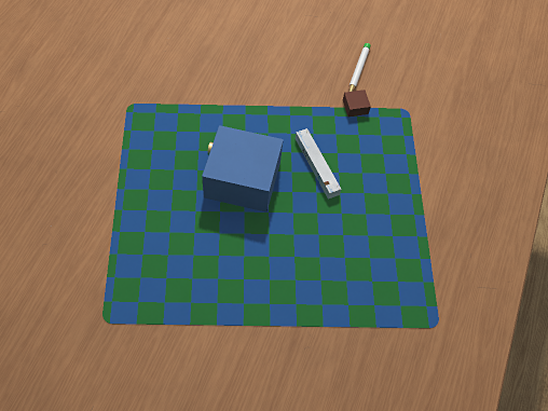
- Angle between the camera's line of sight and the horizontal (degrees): 60
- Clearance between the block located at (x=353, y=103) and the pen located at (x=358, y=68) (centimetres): 0.5
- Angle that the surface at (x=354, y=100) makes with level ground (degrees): 1
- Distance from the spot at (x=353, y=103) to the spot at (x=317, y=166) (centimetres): 10.3
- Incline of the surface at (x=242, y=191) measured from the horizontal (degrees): 89
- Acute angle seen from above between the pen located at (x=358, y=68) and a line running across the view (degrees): 71
